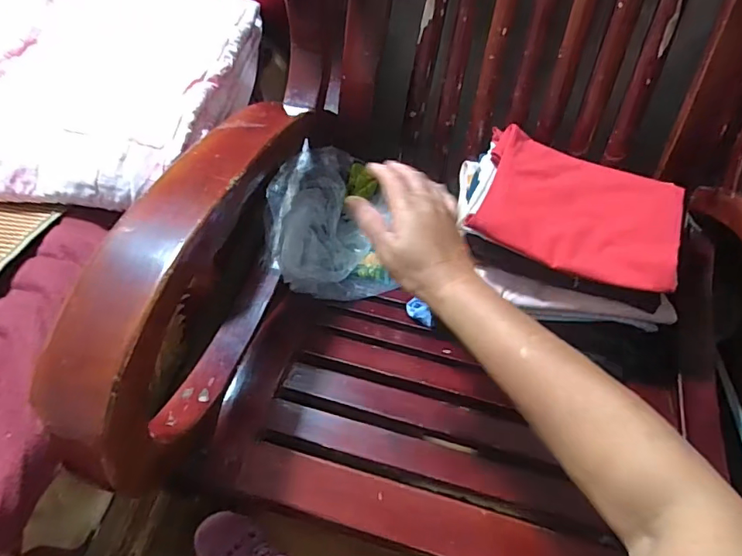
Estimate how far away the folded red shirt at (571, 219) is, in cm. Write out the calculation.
Edge pixels: (460, 169), (679, 251)
Physical span ≈ 27.9 cm
Apparent span = sqrt((679 - 460)^2 + (251 - 169)^2) = 234 px
Focal length ≈ 500 px
Distance = focal length * physical span / apparent span = 500 * 27.9 / 234 = 59.6 cm
